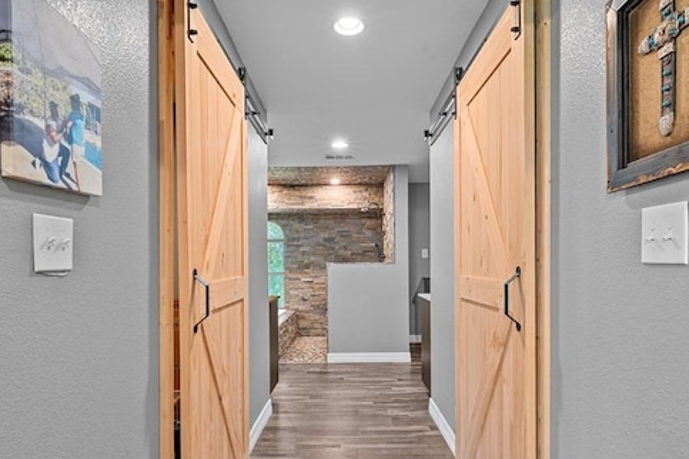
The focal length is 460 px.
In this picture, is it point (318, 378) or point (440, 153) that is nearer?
point (440, 153)

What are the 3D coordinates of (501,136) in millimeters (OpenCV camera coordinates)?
(622, -367, 1834)

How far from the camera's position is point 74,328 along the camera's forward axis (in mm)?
1019

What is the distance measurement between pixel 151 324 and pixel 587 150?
1.41 meters

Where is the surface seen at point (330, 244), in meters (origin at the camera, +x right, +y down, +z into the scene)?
(-0.25, 0.27, 7.86)

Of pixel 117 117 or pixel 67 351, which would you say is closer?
pixel 67 351

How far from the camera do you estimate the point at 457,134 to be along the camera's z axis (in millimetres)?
2478

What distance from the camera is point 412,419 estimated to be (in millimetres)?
3333

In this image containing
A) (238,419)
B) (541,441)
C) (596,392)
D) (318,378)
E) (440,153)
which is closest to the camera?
(596,392)

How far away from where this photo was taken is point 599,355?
1218mm

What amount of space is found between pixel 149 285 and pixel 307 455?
5.95ft

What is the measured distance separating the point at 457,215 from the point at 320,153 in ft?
8.89

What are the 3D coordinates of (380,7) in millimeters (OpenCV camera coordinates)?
(164, -1014, 2160)

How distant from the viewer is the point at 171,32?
1.64 metres

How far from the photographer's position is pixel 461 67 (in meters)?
2.49

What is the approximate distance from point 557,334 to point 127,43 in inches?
61.8

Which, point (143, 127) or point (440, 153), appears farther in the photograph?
point (440, 153)

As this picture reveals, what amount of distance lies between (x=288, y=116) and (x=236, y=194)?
1.62 meters

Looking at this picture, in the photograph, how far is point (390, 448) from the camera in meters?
2.81

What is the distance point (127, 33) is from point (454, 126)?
1.71 m

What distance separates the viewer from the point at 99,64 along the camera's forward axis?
45.7 inches

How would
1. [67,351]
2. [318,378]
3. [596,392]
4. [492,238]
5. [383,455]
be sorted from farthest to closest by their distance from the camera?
[318,378] → [383,455] → [492,238] → [596,392] → [67,351]

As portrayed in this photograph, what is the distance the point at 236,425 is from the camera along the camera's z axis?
220 centimetres
